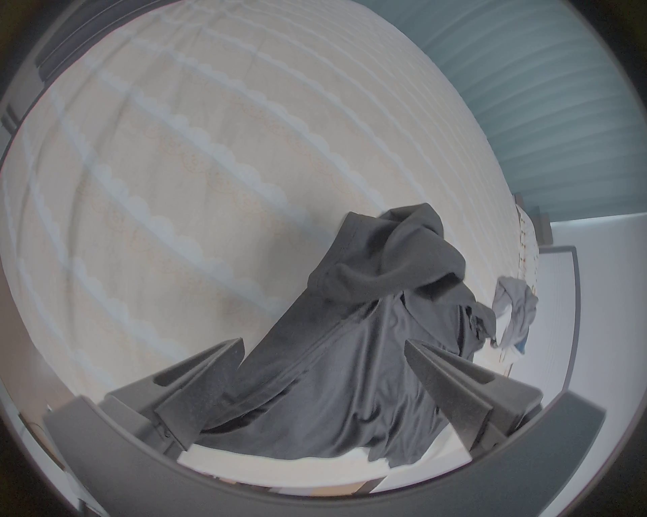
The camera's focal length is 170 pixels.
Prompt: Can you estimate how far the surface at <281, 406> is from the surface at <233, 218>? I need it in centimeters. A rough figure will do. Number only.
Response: 17

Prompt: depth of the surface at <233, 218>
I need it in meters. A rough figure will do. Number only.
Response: 0.13

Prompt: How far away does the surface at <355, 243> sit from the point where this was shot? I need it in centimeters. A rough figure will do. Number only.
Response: 16

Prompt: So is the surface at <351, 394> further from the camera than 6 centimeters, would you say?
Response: yep

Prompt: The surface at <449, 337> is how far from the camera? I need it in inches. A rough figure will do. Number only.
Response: 9

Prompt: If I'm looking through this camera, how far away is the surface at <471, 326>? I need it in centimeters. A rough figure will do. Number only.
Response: 28

